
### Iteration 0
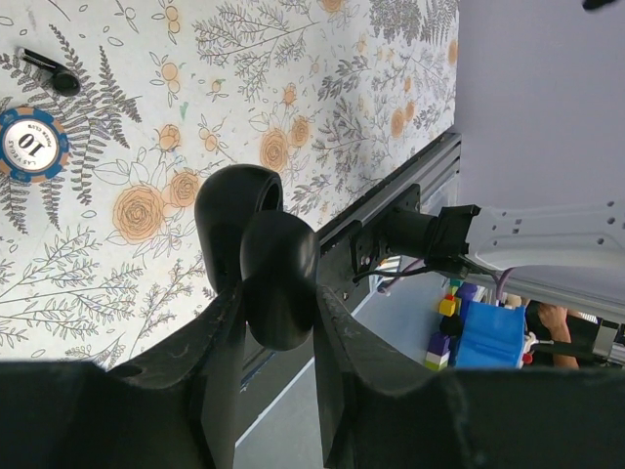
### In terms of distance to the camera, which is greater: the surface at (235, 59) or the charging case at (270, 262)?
the surface at (235, 59)

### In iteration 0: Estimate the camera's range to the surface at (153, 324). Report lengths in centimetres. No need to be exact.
31 centimetres

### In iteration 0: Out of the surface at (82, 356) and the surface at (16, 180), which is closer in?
the surface at (16, 180)


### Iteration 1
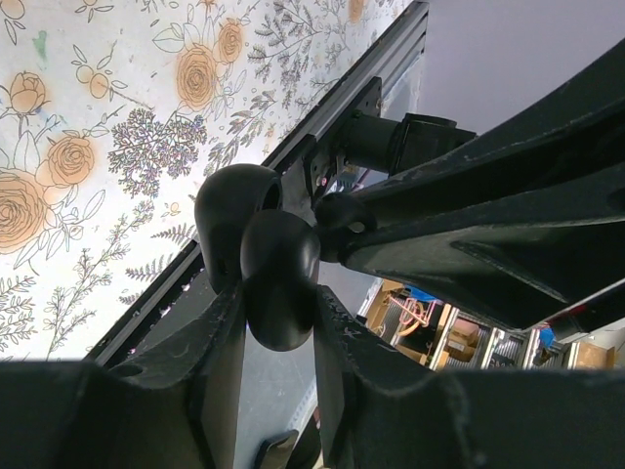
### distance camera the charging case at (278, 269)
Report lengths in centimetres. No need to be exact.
12 centimetres


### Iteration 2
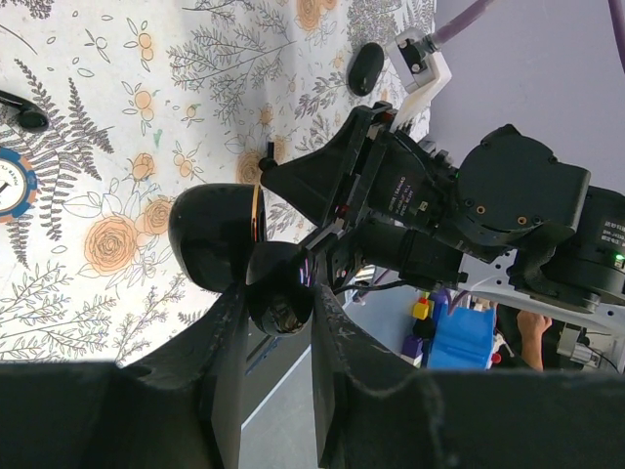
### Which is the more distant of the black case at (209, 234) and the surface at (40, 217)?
the surface at (40, 217)


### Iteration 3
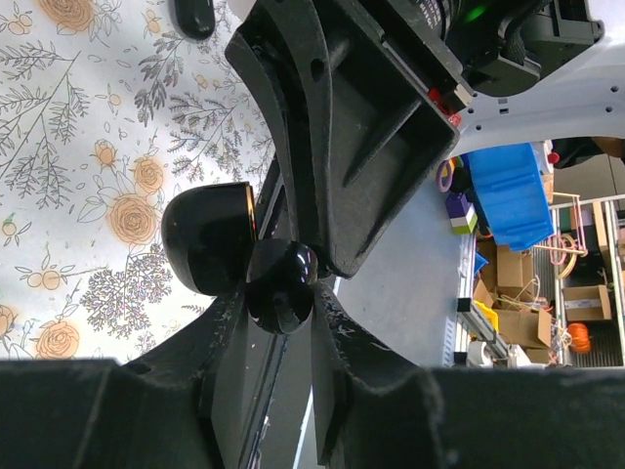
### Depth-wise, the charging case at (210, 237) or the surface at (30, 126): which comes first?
the charging case at (210, 237)

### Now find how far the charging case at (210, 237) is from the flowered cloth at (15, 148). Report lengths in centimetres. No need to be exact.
23 centimetres

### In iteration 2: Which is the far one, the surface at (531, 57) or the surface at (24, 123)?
the surface at (531, 57)

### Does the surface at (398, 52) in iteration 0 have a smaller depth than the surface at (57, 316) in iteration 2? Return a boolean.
false


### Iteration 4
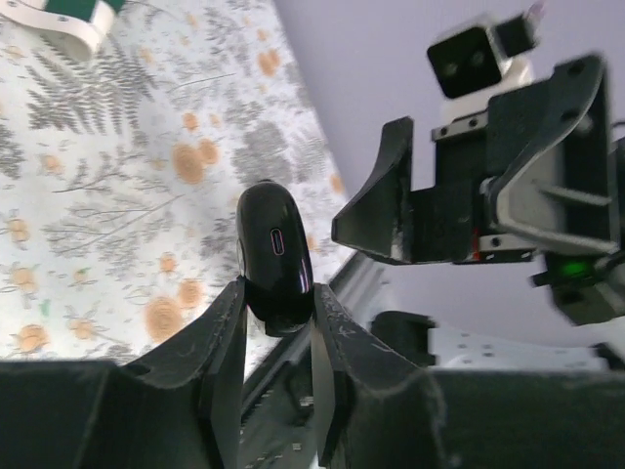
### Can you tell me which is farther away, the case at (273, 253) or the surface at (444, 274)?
the surface at (444, 274)

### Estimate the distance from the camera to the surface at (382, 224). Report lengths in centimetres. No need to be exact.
25 centimetres

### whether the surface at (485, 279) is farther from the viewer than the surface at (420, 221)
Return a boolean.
true

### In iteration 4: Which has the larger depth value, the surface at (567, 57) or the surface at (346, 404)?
the surface at (567, 57)

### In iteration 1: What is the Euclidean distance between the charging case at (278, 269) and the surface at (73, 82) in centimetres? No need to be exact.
17 centimetres


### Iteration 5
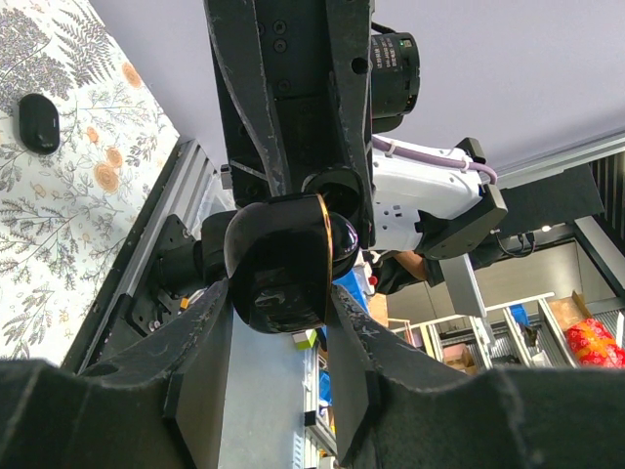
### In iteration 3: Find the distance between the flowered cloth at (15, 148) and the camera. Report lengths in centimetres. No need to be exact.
26 centimetres

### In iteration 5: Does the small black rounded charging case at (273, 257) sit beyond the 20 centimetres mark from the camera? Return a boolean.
false

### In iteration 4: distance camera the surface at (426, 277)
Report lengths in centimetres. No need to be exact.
84 centimetres

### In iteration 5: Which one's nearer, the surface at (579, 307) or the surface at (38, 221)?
the surface at (38, 221)

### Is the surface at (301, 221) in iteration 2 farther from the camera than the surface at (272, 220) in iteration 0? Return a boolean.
true

